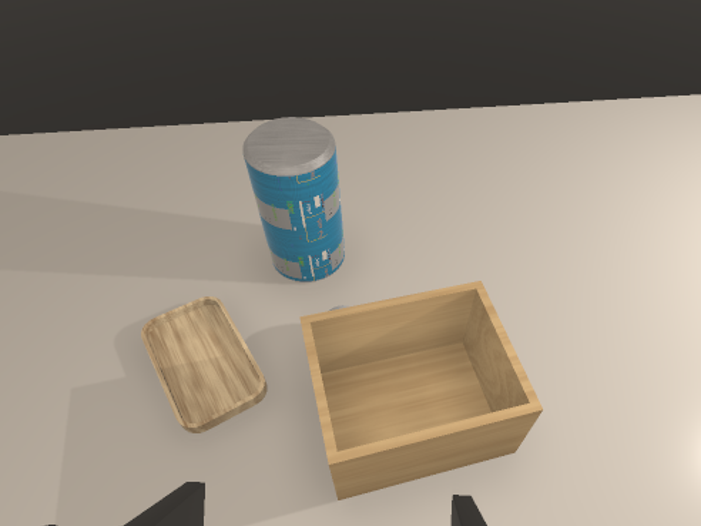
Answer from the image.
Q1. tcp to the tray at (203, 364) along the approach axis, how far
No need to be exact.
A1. Approx. 21 cm

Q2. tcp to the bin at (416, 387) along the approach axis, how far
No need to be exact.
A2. Approx. 21 cm

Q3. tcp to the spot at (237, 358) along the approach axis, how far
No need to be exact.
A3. Approx. 22 cm

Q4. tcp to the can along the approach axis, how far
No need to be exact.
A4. Approx. 19 cm

